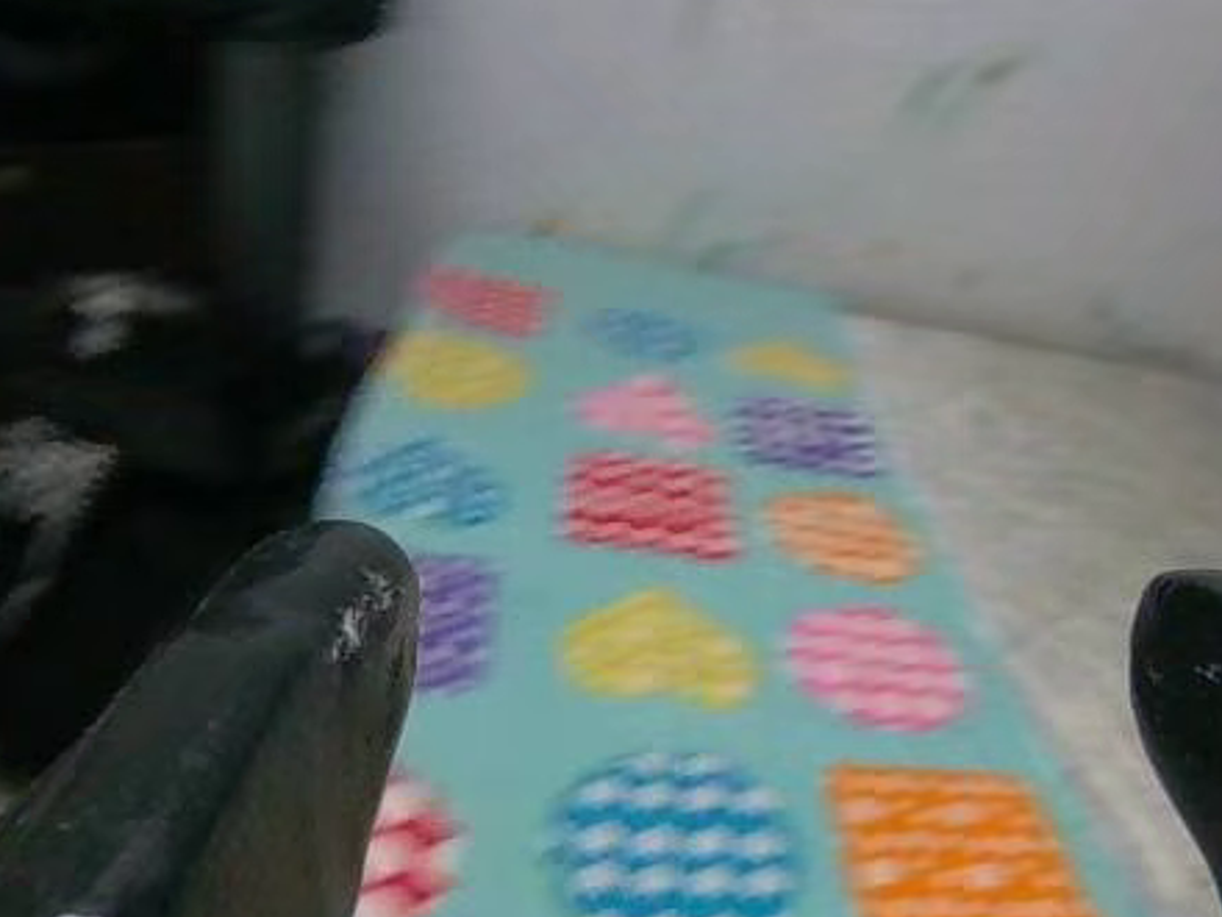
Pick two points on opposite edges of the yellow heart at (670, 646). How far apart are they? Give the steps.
Real span ≈ 12.0 cm
Endpoints: (565, 635), (747, 655)
Span in the image = √((747 − 565)² + (655 − 635)²) = 183 px
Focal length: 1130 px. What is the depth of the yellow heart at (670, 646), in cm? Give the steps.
Depth = focal length × real span ÷ span in the image = 1130 × 12.0 ÷ 183 = 74.1 cm
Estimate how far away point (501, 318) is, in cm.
110.8
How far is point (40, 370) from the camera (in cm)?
98.9
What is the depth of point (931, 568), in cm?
89.4
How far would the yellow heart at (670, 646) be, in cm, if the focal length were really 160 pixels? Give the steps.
Depth = focal length × real span ÷ span in the image = 160 × 12.0 ÷ 183 = 10.5 cm
